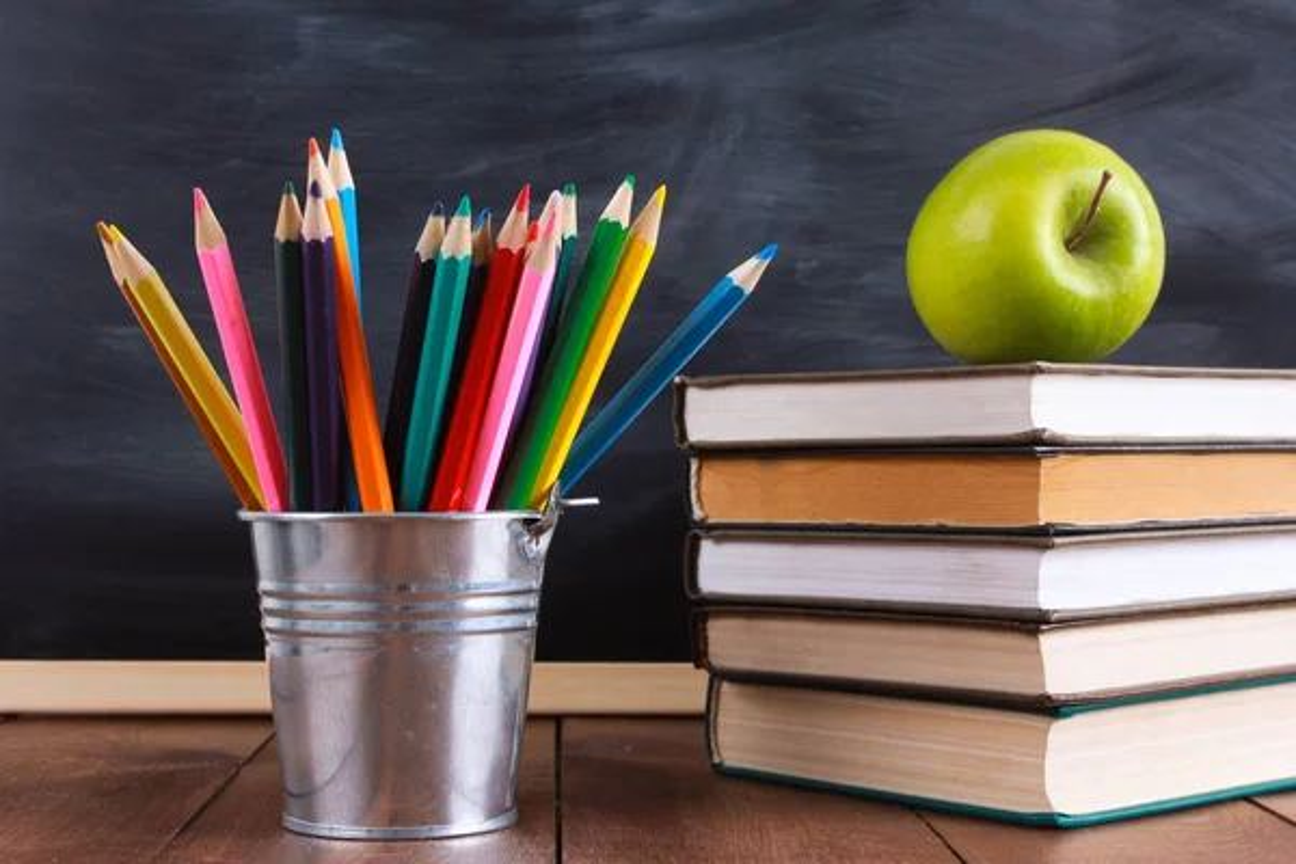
> Work out how far the blue pencil @ (x=355, y=255) is from the camera's viewpoint.
24.7 inches
> Please tell me the depth of the sharpened pencil @ (x=353, y=359) as seen from the camera.
24.2 inches
> Depth estimate for the purple pencil @ (x=320, y=355), please.
24.2 inches
> distance camera the green pencil @ (x=569, y=346)
25.0 inches
> The metal bucket — depth?
24.5 inches
> Camera distance of the surface at (x=1046, y=683)?
25.3 inches
> Could you tell me how far apart the green pencil @ (x=569, y=346) and the blue pencil @ (x=355, y=255) really are?
2.3 inches
